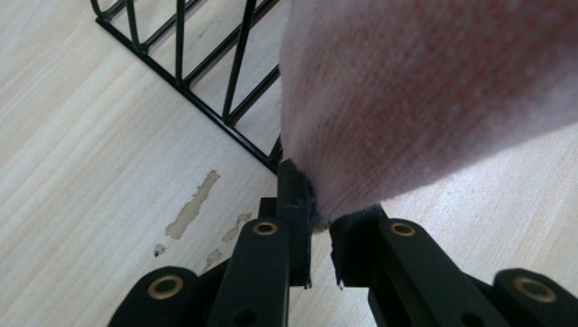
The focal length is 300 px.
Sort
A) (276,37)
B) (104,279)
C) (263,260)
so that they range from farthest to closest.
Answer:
(276,37) → (104,279) → (263,260)

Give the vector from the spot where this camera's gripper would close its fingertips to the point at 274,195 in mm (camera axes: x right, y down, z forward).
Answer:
(-17, 9, 37)

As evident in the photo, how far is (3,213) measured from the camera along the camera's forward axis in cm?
14.9

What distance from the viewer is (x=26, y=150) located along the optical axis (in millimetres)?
155

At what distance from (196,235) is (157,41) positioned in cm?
11.1

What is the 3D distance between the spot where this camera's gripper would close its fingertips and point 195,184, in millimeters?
69

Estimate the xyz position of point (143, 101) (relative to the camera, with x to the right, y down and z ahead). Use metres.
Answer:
(-0.079, -0.034, 0.161)

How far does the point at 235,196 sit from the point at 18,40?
15.5cm

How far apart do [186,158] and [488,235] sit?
16.1cm

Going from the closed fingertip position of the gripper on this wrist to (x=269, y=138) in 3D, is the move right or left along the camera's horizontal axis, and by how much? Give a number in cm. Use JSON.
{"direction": "left", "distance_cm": 2.0}

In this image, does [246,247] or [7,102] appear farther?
[7,102]

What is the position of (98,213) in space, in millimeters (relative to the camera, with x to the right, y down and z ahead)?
(-96, 25, 149)

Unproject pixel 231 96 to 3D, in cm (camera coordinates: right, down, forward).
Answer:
(-2.7, -3.2, 13.9)

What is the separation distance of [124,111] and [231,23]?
77mm

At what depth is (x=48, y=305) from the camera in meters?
0.140

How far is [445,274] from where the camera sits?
5.6 centimetres

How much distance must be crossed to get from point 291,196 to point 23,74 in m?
0.180

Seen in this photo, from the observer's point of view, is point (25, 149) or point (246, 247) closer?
point (246, 247)

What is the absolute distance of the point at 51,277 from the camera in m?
0.143

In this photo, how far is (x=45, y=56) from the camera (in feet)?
0.544

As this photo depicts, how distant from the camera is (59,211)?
14.9 centimetres

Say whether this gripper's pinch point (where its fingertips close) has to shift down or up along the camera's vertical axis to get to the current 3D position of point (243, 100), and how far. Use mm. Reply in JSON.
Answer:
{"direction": "up", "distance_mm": 42}

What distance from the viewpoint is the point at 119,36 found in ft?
0.546

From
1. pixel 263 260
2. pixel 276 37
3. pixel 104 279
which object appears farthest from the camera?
pixel 276 37

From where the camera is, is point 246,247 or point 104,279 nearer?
point 246,247

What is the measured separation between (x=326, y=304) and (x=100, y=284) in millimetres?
110

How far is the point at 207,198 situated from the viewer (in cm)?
15.1
